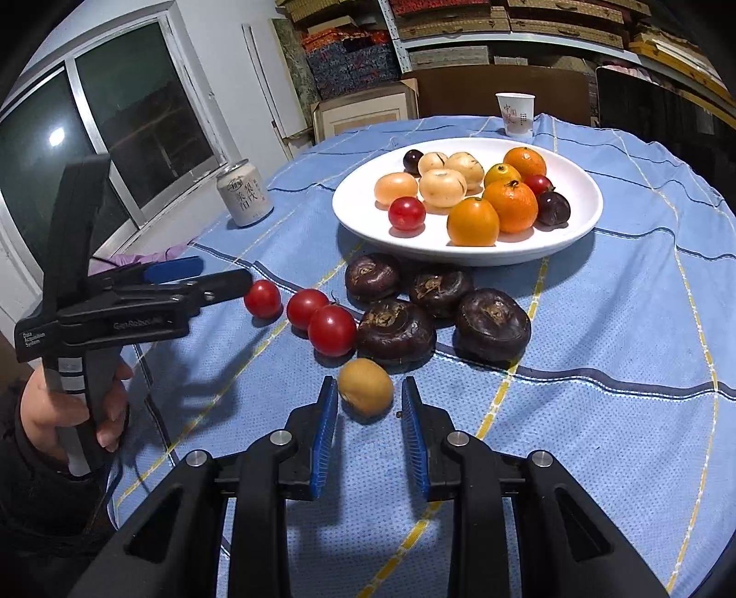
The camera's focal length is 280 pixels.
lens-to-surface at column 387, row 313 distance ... 0.17 m
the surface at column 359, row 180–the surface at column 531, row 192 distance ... 0.19 m
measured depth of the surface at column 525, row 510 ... 0.06 m
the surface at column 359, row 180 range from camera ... 0.29 m
